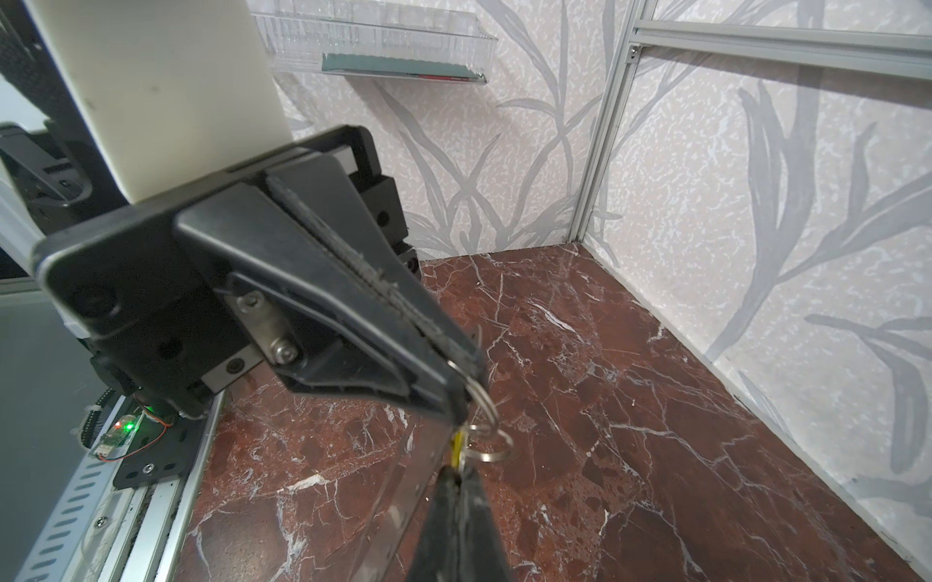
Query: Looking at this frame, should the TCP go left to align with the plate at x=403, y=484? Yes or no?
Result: Yes.
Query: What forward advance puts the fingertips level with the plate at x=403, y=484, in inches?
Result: Roughly 7.1 inches.
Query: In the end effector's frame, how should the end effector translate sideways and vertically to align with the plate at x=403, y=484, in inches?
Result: It's 2.1 inches left and 10.3 inches down.
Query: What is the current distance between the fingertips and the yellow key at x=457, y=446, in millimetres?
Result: About 12 millimetres from the yellow key at x=457, y=446.
